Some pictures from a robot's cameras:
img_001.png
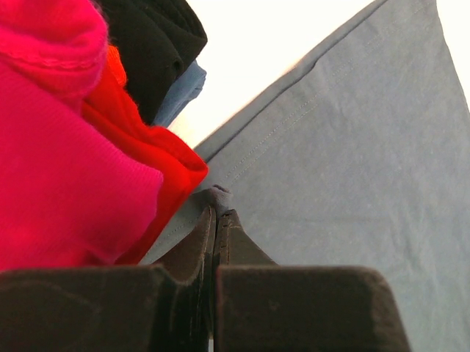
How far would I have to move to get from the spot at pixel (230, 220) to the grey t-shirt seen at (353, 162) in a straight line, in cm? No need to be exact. 14 cm
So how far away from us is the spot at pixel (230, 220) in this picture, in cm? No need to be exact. 12 cm
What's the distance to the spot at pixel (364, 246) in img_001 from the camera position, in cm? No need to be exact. 24 cm
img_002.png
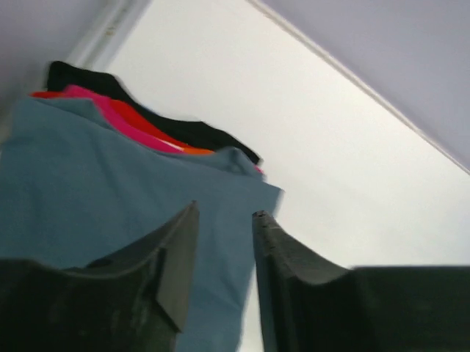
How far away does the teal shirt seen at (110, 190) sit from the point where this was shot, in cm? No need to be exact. 24 cm
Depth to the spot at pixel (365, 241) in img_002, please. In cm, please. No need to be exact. 52 cm
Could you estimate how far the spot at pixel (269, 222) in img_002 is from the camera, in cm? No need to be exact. 12 cm
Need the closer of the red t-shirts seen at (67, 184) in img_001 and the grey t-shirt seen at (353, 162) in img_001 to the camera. The red t-shirts
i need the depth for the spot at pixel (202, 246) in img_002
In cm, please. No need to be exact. 27 cm
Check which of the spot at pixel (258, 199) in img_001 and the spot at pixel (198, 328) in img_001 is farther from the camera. The spot at pixel (258, 199) in img_001
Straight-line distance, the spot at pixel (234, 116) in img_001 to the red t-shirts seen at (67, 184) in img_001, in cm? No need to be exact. 13 cm
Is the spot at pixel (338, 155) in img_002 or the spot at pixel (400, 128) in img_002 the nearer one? The spot at pixel (338, 155) in img_002
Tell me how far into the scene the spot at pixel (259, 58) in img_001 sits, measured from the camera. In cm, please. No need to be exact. 17 cm
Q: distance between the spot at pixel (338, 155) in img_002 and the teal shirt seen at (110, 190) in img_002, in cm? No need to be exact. 40 cm
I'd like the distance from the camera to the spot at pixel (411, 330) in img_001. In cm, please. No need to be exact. 29 cm
